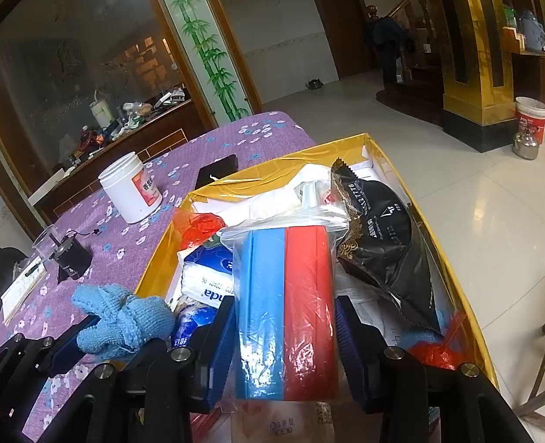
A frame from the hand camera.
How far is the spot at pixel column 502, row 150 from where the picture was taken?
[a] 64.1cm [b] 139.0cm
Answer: b
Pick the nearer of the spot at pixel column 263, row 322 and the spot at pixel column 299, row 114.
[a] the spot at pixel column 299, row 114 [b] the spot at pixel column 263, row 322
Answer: b
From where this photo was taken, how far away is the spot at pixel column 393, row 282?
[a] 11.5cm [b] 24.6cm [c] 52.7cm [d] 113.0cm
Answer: a
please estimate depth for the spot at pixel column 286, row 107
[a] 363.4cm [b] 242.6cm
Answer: a
